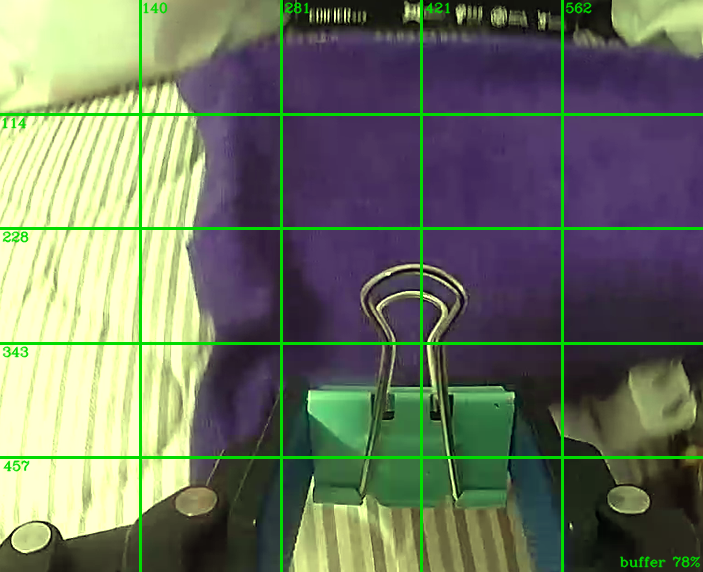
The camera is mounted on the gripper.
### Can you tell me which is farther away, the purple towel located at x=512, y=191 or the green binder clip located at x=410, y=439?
the purple towel

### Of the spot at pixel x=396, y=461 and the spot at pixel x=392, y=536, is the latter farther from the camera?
yes

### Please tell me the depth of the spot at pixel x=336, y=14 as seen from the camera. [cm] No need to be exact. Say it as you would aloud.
thirty-five centimetres

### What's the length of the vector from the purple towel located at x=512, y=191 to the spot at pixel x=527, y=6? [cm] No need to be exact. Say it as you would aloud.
seventeen centimetres

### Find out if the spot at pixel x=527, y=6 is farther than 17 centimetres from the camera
yes

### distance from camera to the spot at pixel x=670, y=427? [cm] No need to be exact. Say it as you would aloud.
eighteen centimetres

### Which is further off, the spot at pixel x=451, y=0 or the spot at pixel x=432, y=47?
the spot at pixel x=451, y=0

